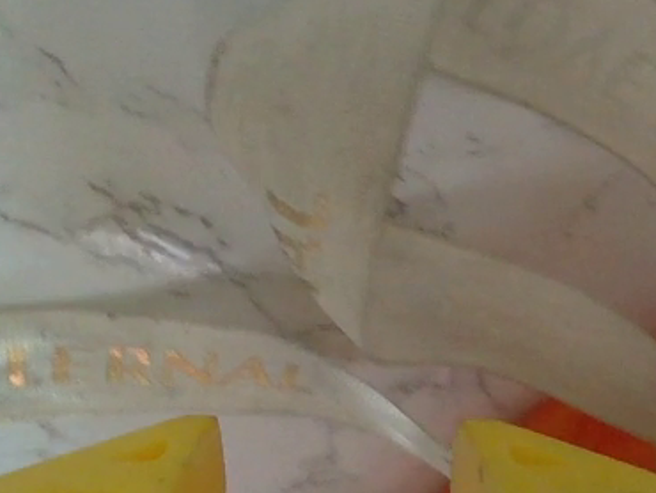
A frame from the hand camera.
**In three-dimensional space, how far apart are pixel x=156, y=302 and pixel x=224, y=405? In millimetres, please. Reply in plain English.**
As the crow flies, pixel x=156, y=302 to pixel x=224, y=405 is 29 millimetres.

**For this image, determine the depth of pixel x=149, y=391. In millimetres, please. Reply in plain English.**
The estimated depth of pixel x=149, y=391 from the camera is 123 millimetres.

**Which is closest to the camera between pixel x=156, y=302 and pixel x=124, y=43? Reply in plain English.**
In the depth comparison of pixel x=156, y=302 and pixel x=124, y=43, the closer one is pixel x=124, y=43.

